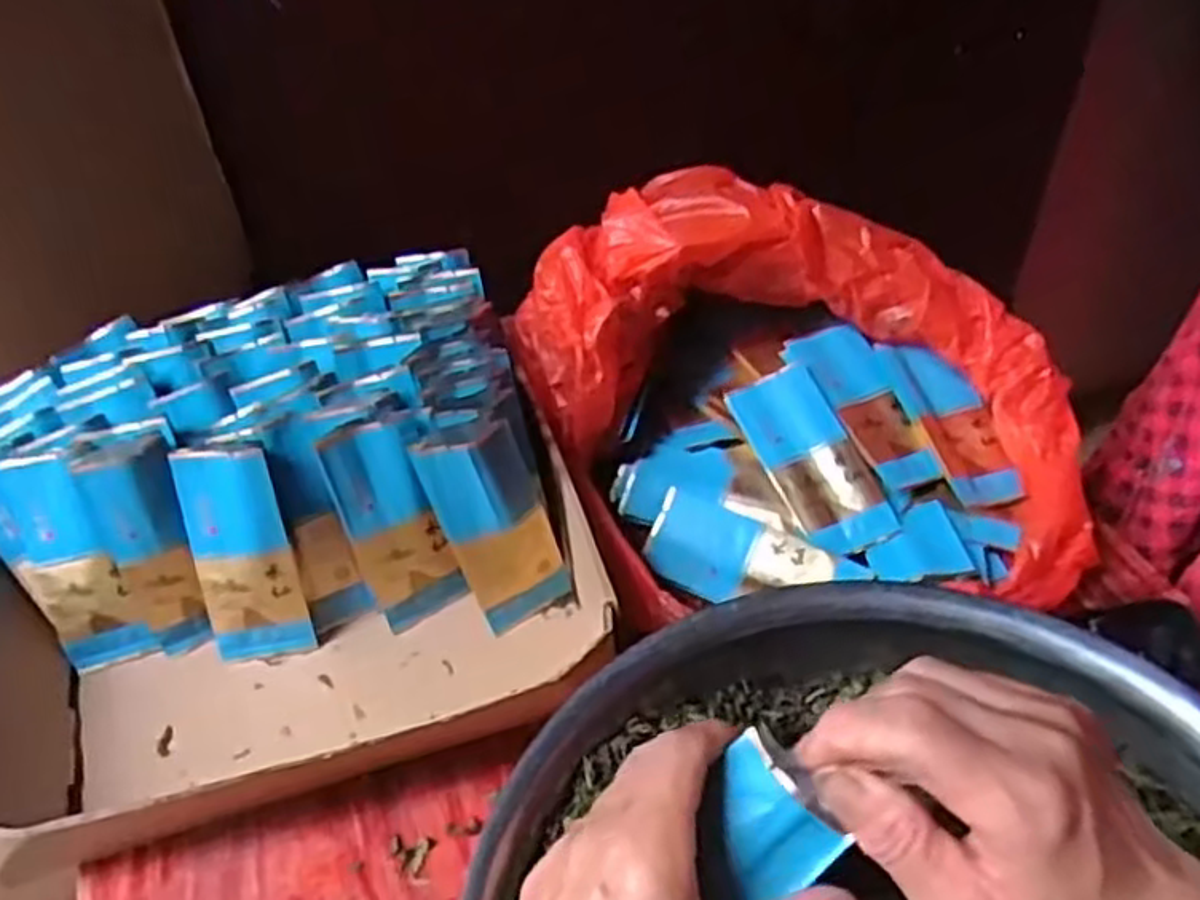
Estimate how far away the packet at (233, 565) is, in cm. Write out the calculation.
Opposite edges: (214, 445), (270, 657)
Actual size: about 12.1 cm
Size in pixels = sqrt((270 - 214)^2 + (657 - 445)^2) = 219 px
Focal length: about 990 px
Distance from the camera = focal length * actual size / size in pixels = 990 * 12.1 / 219 = 54.7 cm
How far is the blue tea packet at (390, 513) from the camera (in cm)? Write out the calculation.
Opposite edges: (346, 422), (427, 616)
Actual size: about 11.8 cm
Size in pixels = sqrt((427 - 346)^2 + (616 - 422)^2) = 210 px
Distance from the camera = focal length * actual size / size in pixels = 990 * 11.8 / 210 = 55.6 cm
